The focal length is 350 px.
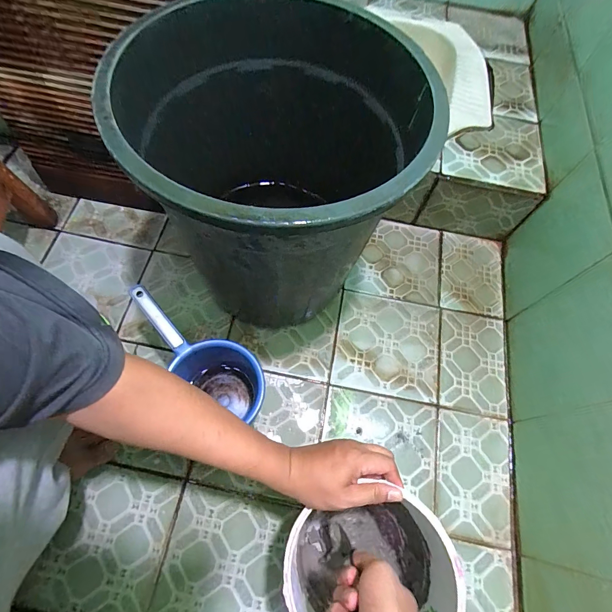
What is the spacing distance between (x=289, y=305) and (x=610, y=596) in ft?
1.796

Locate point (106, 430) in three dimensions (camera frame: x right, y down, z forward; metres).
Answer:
(-0.181, 0.114, 0.305)

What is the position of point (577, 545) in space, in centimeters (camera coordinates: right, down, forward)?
(35.7, 31.6, 45.7)

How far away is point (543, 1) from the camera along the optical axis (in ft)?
3.073

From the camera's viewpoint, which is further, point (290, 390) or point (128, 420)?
point (290, 390)

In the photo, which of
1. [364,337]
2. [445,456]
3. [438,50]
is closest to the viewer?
[445,456]

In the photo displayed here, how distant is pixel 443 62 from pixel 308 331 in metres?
0.749

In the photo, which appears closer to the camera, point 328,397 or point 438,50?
point 328,397

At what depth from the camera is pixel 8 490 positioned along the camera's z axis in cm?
30.6

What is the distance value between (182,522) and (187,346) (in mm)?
277

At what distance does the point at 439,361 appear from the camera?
2.208 ft

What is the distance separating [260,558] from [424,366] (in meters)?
0.426

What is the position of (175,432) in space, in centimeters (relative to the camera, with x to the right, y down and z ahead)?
(-12.3, 12.0, 32.0)

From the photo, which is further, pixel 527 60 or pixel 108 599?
pixel 527 60

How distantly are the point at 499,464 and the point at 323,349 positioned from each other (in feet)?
1.182

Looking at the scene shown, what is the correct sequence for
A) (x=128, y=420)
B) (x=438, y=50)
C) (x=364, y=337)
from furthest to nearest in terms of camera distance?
1. (x=438, y=50)
2. (x=364, y=337)
3. (x=128, y=420)

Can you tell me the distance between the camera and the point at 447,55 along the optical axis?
2.927ft

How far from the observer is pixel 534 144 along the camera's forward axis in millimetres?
764

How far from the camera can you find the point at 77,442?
0.530m

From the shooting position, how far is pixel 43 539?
1.288ft

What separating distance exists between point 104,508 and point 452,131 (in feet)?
3.109

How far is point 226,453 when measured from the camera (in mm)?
341

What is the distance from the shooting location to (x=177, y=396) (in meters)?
0.325
